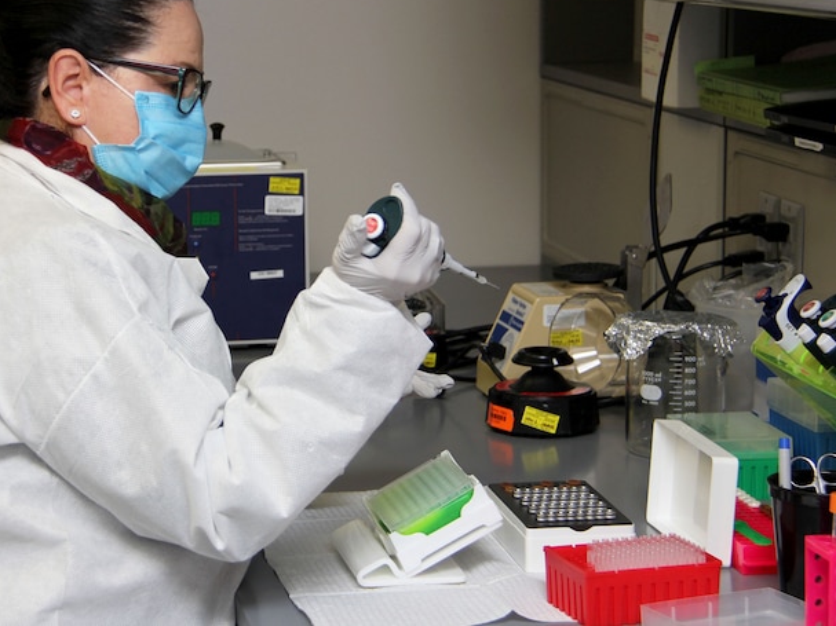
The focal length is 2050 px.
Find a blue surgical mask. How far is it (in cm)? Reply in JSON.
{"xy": [156, 145], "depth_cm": 257.6}
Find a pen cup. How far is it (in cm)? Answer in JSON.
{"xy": [795, 529], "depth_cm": 232.3}
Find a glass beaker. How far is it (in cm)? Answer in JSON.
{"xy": [672, 366], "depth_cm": 285.7}
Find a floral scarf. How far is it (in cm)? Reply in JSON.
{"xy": [92, 178], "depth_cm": 249.4}
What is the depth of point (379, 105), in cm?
415.9
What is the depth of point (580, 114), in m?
3.974
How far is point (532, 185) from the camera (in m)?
4.249
